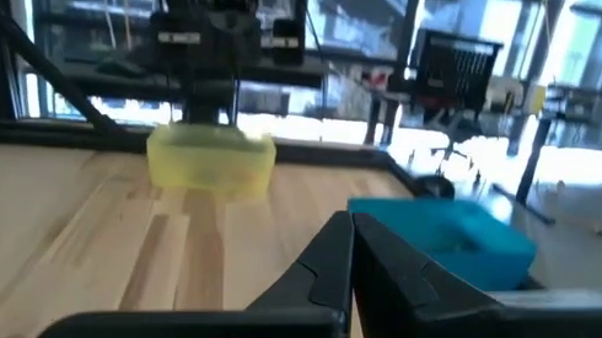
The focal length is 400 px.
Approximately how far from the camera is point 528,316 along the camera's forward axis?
0.035m

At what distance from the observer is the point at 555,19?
392.1 centimetres

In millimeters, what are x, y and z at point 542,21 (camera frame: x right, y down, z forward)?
(2469, -1508, 3901)

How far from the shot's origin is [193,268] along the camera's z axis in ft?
1.360

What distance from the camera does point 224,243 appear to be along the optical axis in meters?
0.467

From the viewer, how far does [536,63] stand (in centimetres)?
405.3

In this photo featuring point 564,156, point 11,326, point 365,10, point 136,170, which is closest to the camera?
point 11,326

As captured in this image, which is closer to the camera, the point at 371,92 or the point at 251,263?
the point at 251,263

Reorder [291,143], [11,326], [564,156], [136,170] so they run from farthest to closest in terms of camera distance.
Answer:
1. [564,156]
2. [291,143]
3. [136,170]
4. [11,326]

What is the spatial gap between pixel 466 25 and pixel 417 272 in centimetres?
430.9

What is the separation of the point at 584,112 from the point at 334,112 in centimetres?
208.1

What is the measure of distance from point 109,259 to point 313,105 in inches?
142.68

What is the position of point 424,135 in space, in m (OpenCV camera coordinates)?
(1.224, -0.329, 3.880)

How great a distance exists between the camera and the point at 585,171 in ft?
13.990

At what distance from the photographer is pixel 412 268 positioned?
71mm

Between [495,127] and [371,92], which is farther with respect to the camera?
[495,127]

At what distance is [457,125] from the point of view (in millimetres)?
3800

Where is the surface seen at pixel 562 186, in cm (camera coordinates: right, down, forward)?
(255.4, 16.9, 376.6)

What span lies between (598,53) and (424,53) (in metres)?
3.145

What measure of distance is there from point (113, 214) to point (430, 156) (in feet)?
12.044

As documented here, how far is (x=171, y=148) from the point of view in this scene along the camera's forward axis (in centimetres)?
56.1

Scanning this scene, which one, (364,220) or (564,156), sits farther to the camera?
(564,156)

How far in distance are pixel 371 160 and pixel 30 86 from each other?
0.688 m
